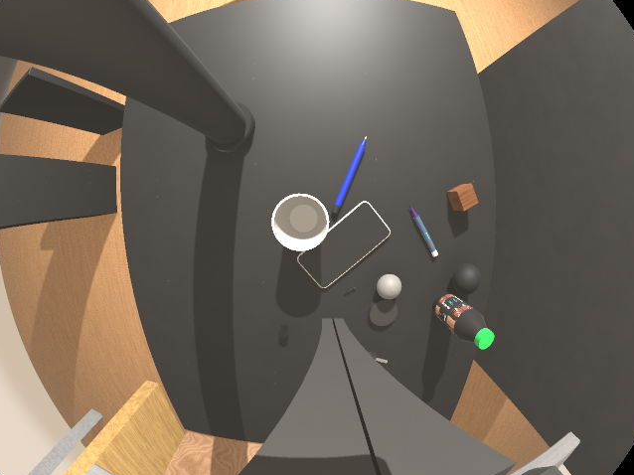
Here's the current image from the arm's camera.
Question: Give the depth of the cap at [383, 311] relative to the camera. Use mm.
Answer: About 405 mm.

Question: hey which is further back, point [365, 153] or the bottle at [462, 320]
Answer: Point [365, 153], by depth.

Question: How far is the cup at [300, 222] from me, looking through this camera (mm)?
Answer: Roughly 391 mm.

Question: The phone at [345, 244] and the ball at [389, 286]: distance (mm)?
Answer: It comes to 99 mm.

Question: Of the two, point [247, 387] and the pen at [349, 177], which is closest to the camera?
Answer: Going with the pen at [349, 177].

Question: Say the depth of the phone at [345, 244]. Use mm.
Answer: Estimated at 393 mm.

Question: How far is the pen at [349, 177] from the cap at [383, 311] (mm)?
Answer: approx 238 mm

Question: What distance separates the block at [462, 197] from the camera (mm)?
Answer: The block at [462, 197] sits about 354 mm away.

